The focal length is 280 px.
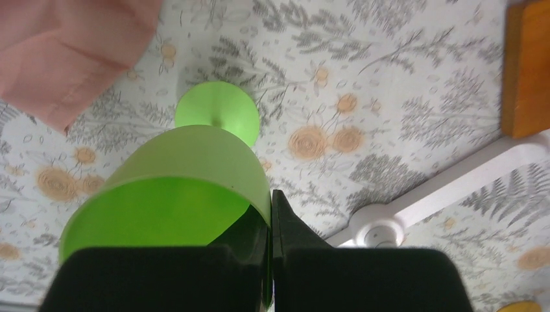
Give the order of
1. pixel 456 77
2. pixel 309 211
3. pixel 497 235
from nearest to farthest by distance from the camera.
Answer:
1. pixel 456 77
2. pixel 309 211
3. pixel 497 235

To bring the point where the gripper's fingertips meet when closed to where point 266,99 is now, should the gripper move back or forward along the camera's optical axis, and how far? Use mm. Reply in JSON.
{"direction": "forward", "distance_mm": 118}

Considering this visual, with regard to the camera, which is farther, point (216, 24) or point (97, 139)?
point (97, 139)

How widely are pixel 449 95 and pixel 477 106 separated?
0.034m

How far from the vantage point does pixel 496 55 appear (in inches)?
9.93

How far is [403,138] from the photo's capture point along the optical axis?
0.289 m

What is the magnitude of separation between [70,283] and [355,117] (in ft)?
0.894

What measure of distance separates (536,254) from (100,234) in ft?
1.673

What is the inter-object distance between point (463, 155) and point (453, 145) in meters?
0.019

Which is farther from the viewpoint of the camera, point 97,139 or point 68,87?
point 97,139

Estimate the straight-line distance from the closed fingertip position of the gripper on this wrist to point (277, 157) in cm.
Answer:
14.9

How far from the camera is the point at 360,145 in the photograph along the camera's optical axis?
29.2cm

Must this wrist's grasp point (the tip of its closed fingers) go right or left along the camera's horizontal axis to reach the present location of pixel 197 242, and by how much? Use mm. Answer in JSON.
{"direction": "left", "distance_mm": 42}

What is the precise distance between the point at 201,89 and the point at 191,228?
128 mm

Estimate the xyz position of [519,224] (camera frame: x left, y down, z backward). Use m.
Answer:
(-0.308, 0.083, -0.350)

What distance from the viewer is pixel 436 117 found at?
279mm

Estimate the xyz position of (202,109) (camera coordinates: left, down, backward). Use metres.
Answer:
(0.065, -0.043, -0.241)

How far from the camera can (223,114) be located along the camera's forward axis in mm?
244

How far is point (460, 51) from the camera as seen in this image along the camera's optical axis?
0.820ft

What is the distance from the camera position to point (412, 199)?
31.0 cm

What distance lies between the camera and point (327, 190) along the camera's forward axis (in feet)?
1.044

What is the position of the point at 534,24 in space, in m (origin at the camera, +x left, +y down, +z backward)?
(-0.207, -0.108, -0.223)

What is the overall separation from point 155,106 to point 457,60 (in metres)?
0.286

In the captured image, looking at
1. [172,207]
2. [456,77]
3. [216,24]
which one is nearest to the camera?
[172,207]

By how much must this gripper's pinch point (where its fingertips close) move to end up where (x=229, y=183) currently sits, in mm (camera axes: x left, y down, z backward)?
(14, -10, 51)

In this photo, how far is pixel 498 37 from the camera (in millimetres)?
245
